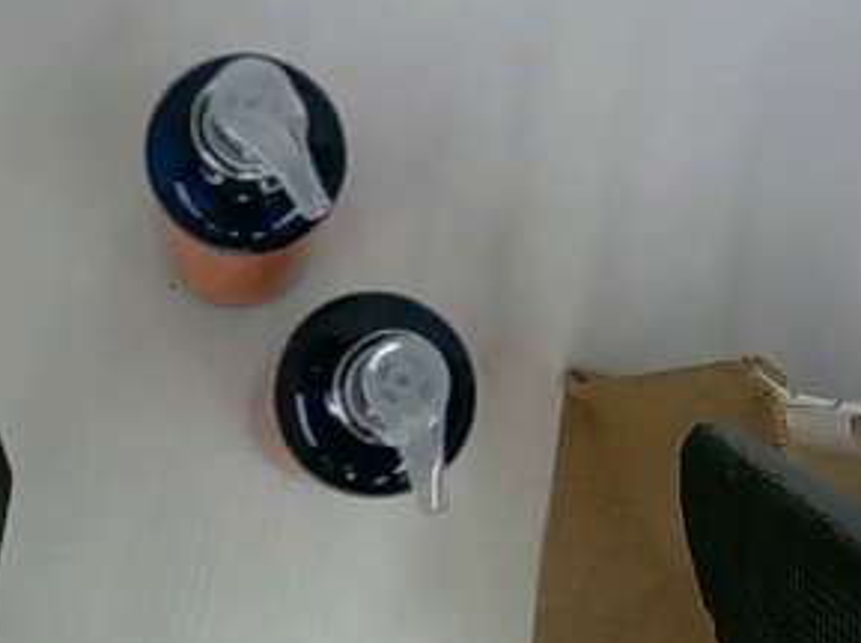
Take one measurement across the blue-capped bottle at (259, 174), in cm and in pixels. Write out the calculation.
Real size ≈ 5.1 cm
Edges: (157, 199), (342, 155)
Size in the image = √((342 - 157)² + (199 - 155)²) = 190 px
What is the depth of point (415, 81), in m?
0.465
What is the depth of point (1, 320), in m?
0.436
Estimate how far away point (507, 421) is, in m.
0.451
